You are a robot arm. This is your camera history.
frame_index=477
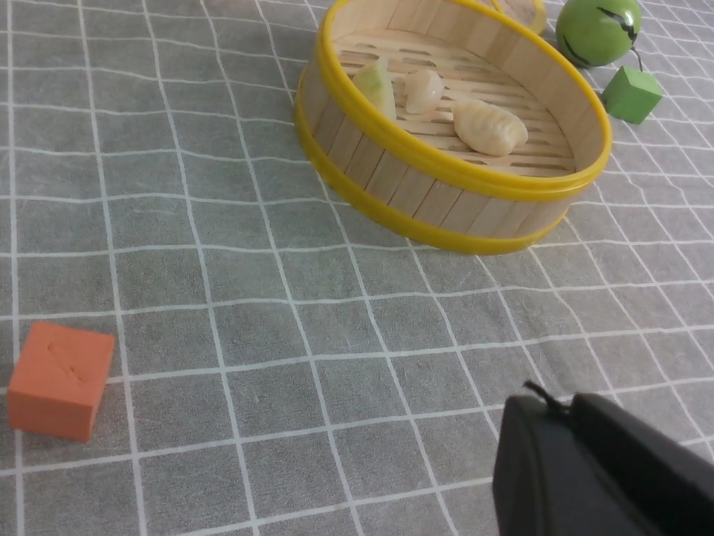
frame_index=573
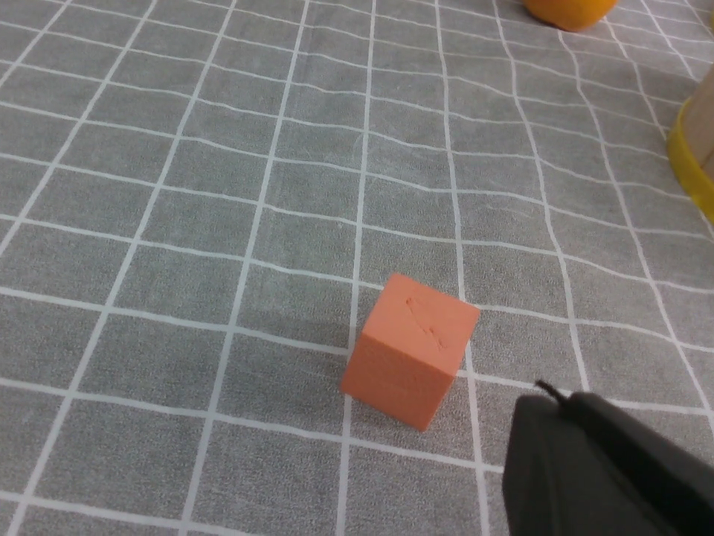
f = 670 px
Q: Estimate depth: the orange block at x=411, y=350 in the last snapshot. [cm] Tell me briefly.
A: 21.6 cm.
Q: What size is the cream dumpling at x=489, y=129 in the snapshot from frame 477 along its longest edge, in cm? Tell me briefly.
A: Estimated 5.7 cm.
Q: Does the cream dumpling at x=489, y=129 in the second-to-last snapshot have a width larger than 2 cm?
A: Yep.
